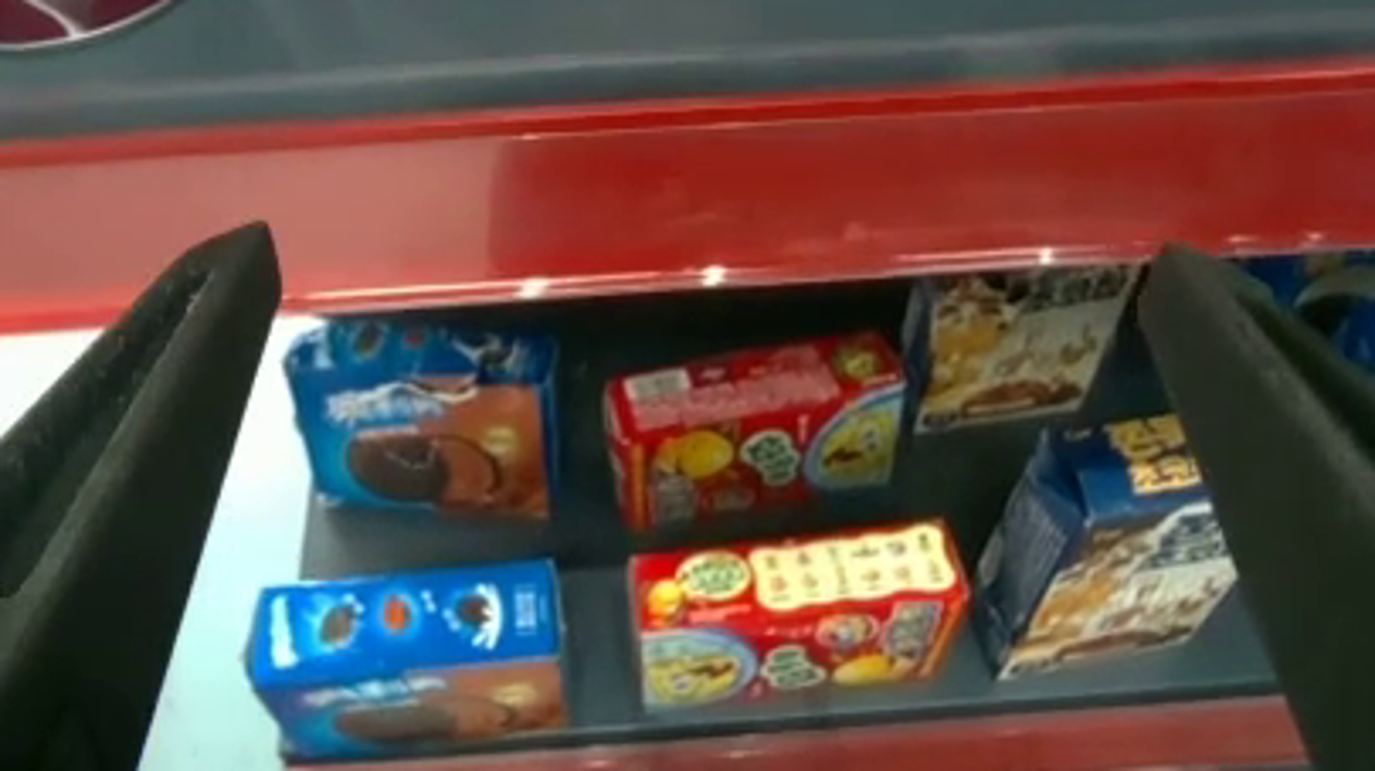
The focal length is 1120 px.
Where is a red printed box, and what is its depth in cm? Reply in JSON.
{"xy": [745, 429], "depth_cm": 56.7}
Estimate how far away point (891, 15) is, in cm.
23.8
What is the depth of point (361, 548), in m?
0.612
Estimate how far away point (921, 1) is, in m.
0.240
